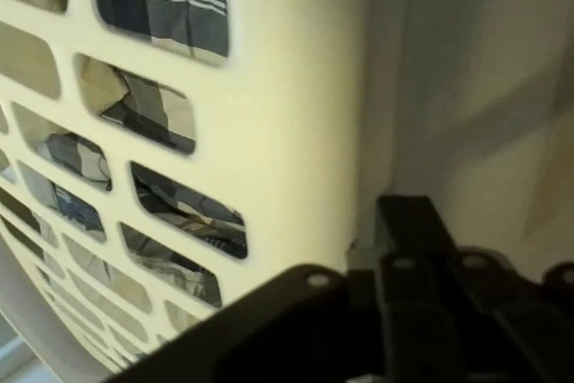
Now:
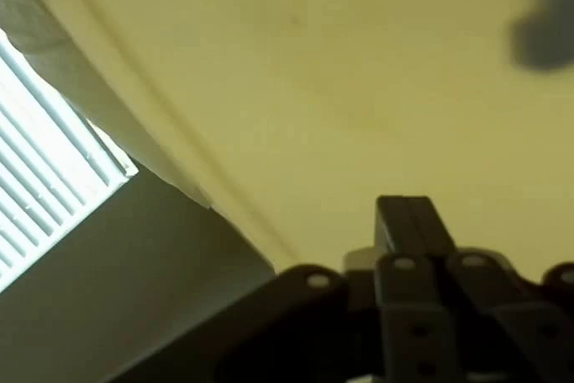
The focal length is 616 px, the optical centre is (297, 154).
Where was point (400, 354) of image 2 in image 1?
on the gripper
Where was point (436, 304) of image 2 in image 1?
on the gripper
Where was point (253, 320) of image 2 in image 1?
on the gripper
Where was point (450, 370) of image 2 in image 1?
on the gripper
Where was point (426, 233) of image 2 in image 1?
on the gripper
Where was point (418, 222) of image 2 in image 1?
on the gripper
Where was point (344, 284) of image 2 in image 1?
on the gripper
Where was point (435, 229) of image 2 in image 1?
on the gripper
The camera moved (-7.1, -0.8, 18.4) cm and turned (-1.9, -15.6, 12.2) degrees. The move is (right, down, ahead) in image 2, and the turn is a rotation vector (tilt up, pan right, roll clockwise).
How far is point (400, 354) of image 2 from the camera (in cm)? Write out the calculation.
In image 1: it moves with the camera, so can't triangulate
Depth by eye ~ 9.2 cm
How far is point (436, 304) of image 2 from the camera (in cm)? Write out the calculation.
In image 1: it moves with the camera, so can't triangulate
Depth by eye ~ 10.9 cm
